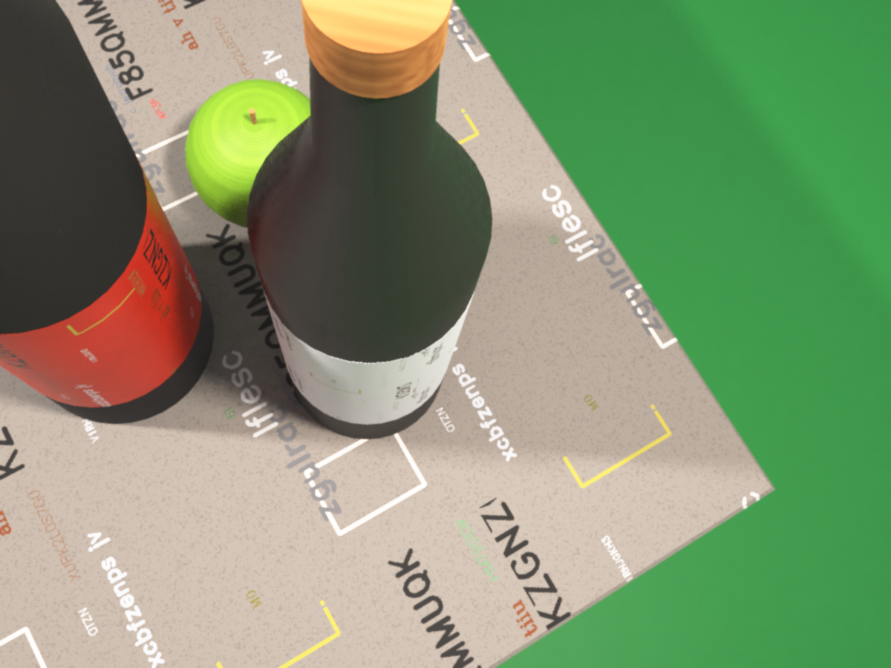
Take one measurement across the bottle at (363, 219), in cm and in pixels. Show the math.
Real span ≈ 7.4 cm
Edges: (247, 219), (491, 219)
Span in the image = 491 - 247 = 244 px
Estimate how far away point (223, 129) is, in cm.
43.6
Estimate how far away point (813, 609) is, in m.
1.170
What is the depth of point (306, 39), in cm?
19.9
